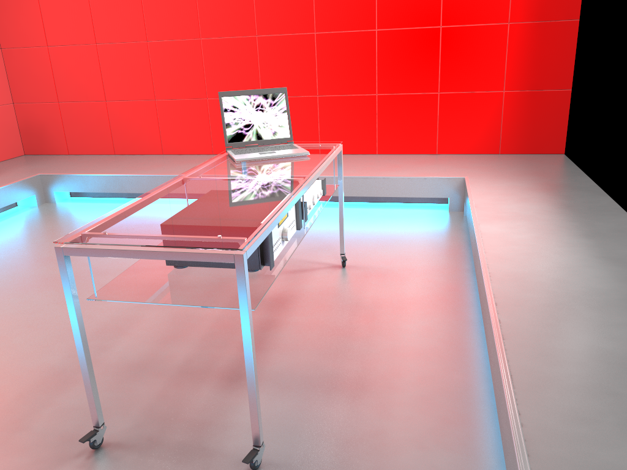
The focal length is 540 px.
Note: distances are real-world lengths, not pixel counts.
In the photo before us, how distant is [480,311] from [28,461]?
1837 millimetres

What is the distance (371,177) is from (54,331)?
2320mm

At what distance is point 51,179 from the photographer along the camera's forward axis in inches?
177

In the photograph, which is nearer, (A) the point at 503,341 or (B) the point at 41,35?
(A) the point at 503,341

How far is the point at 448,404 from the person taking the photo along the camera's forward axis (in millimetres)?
1840

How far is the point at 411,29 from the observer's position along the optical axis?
14.0ft

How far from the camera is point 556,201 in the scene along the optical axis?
10.3 ft

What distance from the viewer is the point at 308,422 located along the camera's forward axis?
1.78 m

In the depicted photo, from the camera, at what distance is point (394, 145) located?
459 cm

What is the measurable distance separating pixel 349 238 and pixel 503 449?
1940 millimetres

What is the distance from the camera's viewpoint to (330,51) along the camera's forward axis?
14.6 ft

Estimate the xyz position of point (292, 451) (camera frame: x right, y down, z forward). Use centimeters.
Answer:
(-6, 66, 166)

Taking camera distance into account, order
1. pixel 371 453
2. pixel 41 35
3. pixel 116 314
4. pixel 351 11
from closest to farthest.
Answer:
pixel 371 453 < pixel 116 314 < pixel 351 11 < pixel 41 35

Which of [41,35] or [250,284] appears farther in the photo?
[41,35]

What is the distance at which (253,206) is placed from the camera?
173cm

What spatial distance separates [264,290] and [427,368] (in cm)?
78

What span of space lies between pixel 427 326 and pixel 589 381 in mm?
874

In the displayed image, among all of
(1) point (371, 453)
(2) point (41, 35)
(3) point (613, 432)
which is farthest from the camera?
(2) point (41, 35)

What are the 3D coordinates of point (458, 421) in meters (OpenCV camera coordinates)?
(0.47, 0.60, 1.76)

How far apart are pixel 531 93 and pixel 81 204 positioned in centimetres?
373

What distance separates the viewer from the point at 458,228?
3.52 meters

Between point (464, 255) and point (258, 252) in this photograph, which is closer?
point (258, 252)

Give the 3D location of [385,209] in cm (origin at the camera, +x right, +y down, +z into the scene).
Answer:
(53, -19, 398)
